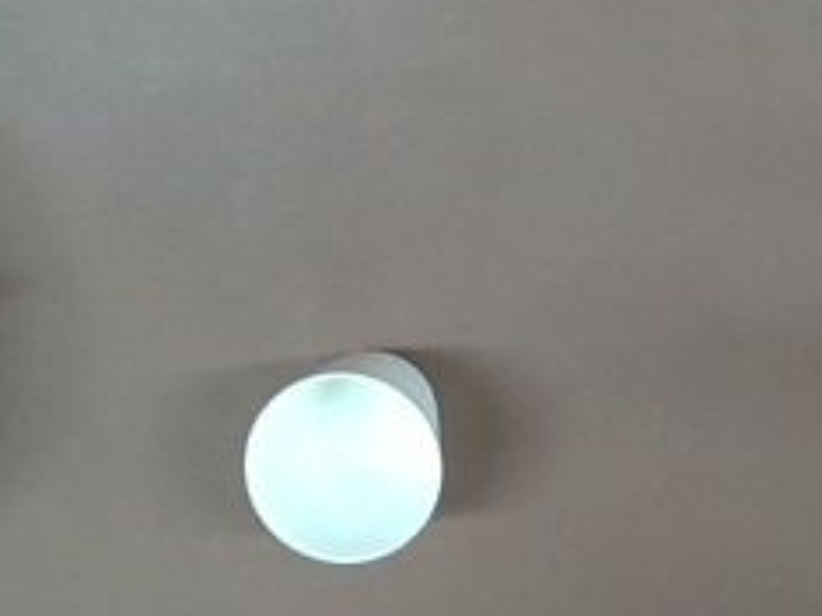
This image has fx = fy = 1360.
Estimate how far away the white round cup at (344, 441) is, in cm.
52.3
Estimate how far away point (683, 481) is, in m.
0.61
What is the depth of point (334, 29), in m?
0.58
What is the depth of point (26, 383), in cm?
60.7
